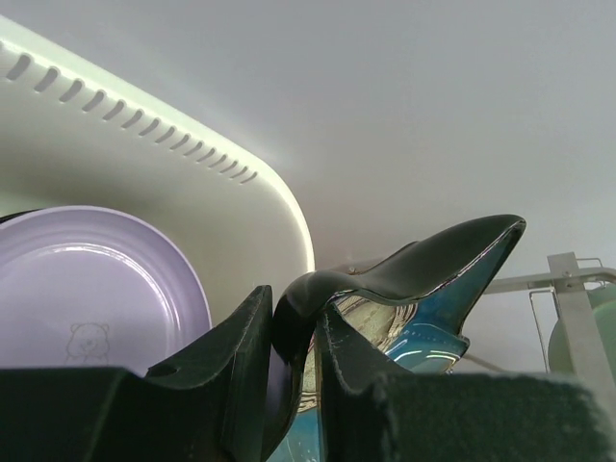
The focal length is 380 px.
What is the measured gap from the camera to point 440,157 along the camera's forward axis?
331 millimetres

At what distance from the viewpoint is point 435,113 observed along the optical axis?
272mm

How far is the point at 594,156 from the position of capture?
0.34m

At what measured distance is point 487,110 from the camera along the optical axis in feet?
0.89

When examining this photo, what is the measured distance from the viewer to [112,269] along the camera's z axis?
0.29 m

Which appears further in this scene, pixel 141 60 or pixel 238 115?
pixel 238 115

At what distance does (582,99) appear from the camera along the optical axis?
26.3 centimetres

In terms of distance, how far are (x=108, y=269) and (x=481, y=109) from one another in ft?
1.00

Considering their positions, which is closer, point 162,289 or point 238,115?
point 238,115

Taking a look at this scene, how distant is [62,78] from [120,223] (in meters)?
0.12

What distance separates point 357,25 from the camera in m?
0.20

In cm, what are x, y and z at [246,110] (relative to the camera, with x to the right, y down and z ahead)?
(-4.7, -8.7, 26.2)

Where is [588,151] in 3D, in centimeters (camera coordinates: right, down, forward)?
(24.3, -7.3, 32.9)

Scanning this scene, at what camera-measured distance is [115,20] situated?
192 millimetres

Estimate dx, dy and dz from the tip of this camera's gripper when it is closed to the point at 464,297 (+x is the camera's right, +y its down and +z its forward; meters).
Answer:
(0.091, 0.011, 0.058)

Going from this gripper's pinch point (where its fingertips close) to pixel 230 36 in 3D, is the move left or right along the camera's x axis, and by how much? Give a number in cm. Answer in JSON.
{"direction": "left", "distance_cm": 3.8}

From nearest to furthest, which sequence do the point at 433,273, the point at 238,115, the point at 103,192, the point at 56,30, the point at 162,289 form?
1. the point at 433,273
2. the point at 56,30
3. the point at 238,115
4. the point at 103,192
5. the point at 162,289

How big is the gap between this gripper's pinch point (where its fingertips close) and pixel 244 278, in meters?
0.23

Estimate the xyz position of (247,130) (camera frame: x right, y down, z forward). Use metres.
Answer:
(-0.050, -0.079, 0.284)

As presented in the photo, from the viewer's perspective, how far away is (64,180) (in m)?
0.27

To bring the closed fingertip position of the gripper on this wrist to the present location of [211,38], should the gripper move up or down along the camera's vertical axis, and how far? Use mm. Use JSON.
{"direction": "up", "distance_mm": 132}

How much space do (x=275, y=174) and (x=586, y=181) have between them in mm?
317

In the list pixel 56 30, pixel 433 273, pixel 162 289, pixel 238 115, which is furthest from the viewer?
pixel 162 289

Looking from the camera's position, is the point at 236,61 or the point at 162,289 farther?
the point at 162,289

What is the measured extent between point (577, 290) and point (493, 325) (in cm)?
48.0

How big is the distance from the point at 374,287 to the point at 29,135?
217mm

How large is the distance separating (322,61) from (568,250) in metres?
0.55
